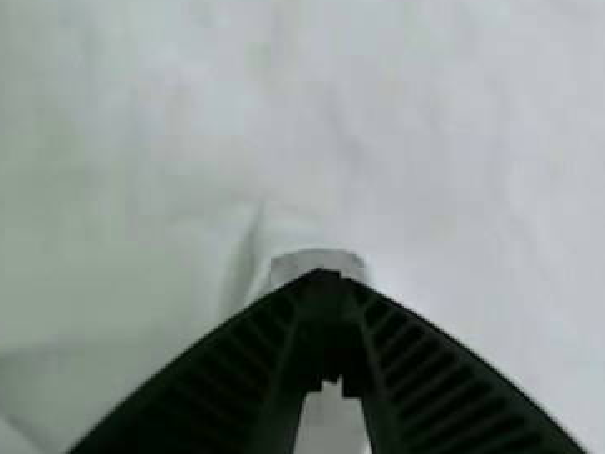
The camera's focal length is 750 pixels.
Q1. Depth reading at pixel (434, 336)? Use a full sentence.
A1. Pixel (434, 336) appears at a camera distance of 111 millimeters.

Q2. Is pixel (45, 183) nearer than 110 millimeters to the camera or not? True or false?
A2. False

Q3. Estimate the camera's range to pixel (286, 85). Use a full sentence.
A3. Looking through the camera, pixel (286, 85) is about 135 millimeters away.

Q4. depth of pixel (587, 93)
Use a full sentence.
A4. The camera is separated from pixel (587, 93) by 124 millimeters.

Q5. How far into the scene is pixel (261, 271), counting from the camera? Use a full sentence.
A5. From the lens, pixel (261, 271) is about 136 millimeters away.

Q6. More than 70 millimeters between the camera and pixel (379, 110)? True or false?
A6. True

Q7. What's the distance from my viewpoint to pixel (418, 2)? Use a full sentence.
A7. Pixel (418, 2) lies at roughly 128 millimeters from the camera.

